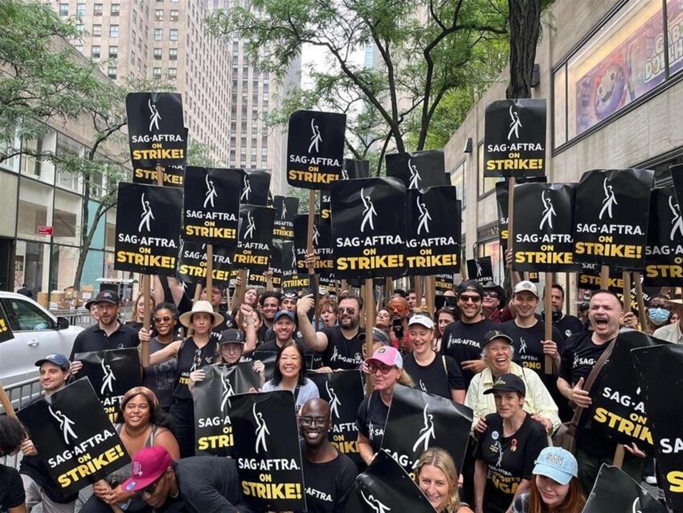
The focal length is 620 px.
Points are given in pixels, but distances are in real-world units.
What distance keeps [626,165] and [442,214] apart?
7.05 metres

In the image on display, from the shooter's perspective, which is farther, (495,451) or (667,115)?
(667,115)

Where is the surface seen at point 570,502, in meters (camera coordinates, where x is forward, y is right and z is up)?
(3.58, 1.32, -1.41)

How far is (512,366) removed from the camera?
15.5 feet

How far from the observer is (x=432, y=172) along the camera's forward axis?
28.9 feet

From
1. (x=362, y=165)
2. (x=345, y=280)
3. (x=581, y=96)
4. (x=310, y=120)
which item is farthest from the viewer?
(x=581, y=96)

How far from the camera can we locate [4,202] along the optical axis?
26.9 metres

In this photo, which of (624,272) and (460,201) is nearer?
(624,272)

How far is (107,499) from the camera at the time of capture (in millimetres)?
4043

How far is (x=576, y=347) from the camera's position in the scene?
4855mm

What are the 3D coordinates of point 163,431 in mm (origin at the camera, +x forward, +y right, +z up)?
(4480, -1282, -1263)

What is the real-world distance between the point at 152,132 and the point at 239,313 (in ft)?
8.52

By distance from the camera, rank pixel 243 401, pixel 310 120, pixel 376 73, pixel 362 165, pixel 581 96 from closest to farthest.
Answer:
pixel 243 401
pixel 310 120
pixel 362 165
pixel 581 96
pixel 376 73

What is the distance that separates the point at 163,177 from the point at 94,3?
81335mm

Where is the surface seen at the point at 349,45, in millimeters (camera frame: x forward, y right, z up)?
(17922, 222, 6067)

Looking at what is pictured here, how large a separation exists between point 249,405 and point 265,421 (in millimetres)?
151

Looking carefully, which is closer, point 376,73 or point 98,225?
point 376,73

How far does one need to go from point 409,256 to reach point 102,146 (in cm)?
3293

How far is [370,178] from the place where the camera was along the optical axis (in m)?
5.41

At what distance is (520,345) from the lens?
226 inches

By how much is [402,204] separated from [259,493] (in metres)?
2.65

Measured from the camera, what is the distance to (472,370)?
5.55m

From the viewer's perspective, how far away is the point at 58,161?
19891 millimetres
